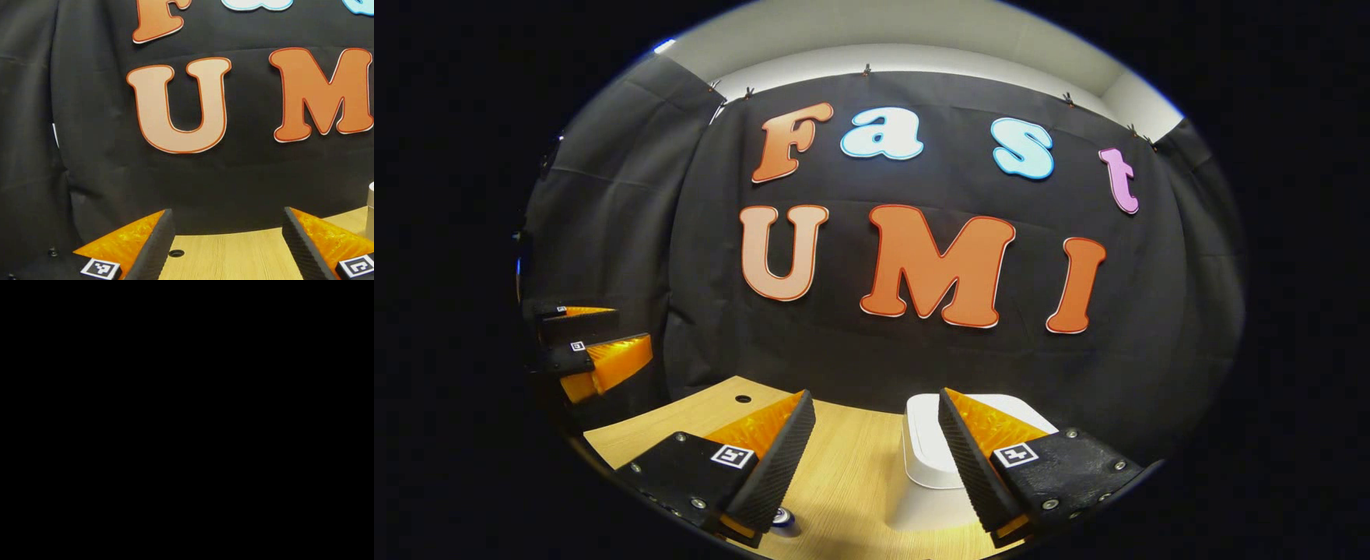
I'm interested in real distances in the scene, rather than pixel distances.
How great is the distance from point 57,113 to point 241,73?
0.60m

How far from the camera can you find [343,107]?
0.53 metres

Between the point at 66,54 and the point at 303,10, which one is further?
the point at 66,54

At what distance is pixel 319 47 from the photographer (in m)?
0.52

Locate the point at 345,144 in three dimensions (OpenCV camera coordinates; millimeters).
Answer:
(489, 30, 560)

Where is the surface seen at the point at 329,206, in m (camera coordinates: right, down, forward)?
(0.468, 0.277, 0.607)

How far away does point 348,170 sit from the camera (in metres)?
0.57

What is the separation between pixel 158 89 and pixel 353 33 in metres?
0.67

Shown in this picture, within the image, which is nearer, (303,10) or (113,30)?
(303,10)

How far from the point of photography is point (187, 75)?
0.62 metres

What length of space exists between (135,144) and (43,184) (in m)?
0.33

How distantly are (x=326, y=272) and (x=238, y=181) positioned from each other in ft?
1.96

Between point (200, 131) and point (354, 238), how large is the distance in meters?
0.56

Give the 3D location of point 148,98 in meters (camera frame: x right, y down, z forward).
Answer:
(-0.120, -0.139, 0.652)

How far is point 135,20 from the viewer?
2.061 ft

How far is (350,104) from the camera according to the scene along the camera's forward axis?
20.69 inches

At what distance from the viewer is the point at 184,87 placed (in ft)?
2.06

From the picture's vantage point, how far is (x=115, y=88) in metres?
0.69

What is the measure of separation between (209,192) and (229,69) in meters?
0.43

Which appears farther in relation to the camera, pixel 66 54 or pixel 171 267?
pixel 66 54

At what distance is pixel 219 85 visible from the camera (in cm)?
59.9
